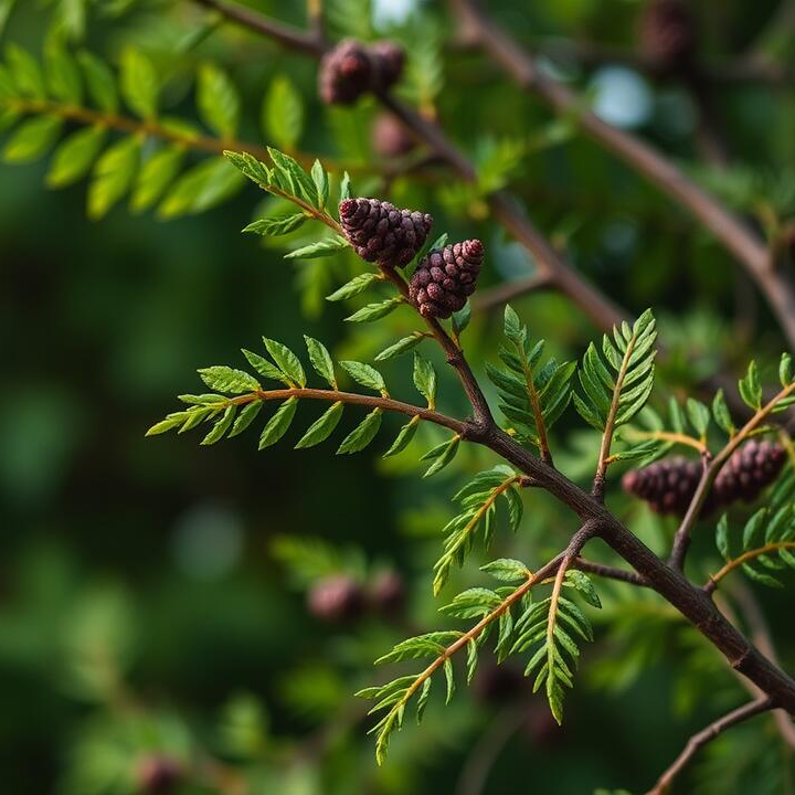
In terms of distance from the camera, by what margin does the spot at pixel (x=129, y=177) exceed the brown seed cone at (x=382, y=231)?
A. 5.3 cm B. 19.0 cm C. 35.9 cm D. 10.1 cm
Answer: B
Give me the range from the camera to the green leaf at (x=617, y=373).
A. 28.5 cm B. 60.0 cm C. 41.3 cm D. 19.6 cm
Answer: C
From the camera's point of view, is the spot at pixel (x=151, y=161) or the thin bare twig at (x=708, y=738) farther away?
A. the thin bare twig at (x=708, y=738) B. the spot at pixel (x=151, y=161)
Answer: B
is the spot at pixel (x=123, y=86) further away than 30 cm from cam
A. No B. Yes
Answer: B
How far does the thin bare twig at (x=708, y=738) sit from the green leaf at (x=617, y=373)?
A. 39.6 cm B. 8.8 cm C. 18.6 cm
Answer: B
Could you work out the distance between the spot at pixel (x=129, y=177) and the brown seed cone at (x=382, y=231)?
A. 35.5 cm B. 11.6 cm C. 20.3 cm
Answer: C
So how far away from us is the spot at pixel (x=414, y=282) in this picture?
A. 39.5 cm B. 23.5 cm
Answer: A
